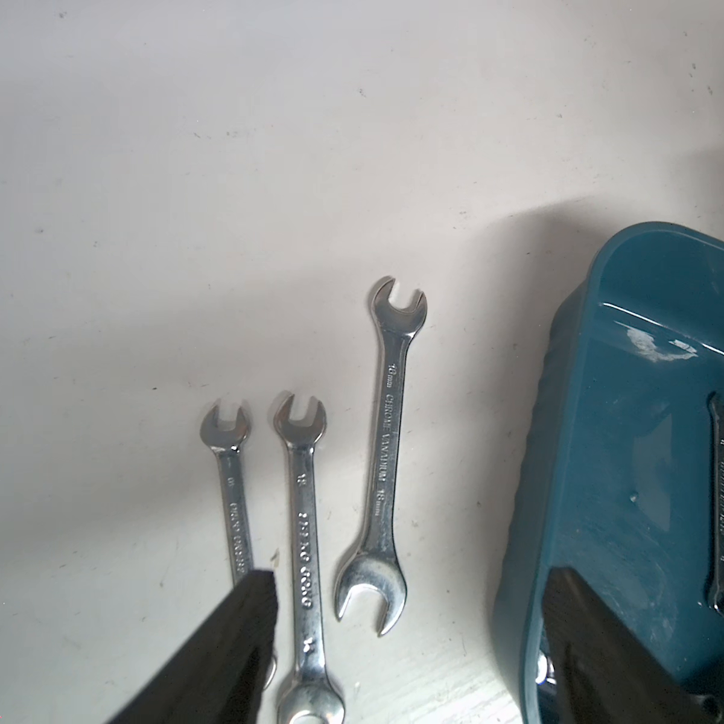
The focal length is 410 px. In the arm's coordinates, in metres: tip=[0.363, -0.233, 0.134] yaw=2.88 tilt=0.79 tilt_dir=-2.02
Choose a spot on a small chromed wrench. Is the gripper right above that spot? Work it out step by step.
Small chromed wrench: at (373, 571)
Spot straight below the gripper: (371, 535)
Gap right in the picture: about 0.002 m
Gap up in the picture: about -0.016 m
Picture right, in the arm's axes = (cos(yaw), sin(yaw)) = (cos(2.88), sin(2.88)) = (-0.966, 0.259)
Picture up, in the arm's axes = (-sin(yaw), cos(yaw)) = (-0.259, -0.966)
Move = gap right * picture right + gap up * picture up = 0.002 * (-0.966, 0.259) + (-0.016) * (-0.259, -0.966) = (0.002, 0.016) m
Goal = tip + move = (0.363, -0.233) + (0.002, 0.016) = (0.365, -0.217) m
Distance to move = sqrt(0.002^2 + 0.016^2) = 0.016 m
Lined up (within 0.02 m)? 0.016 < 0.02, so yes
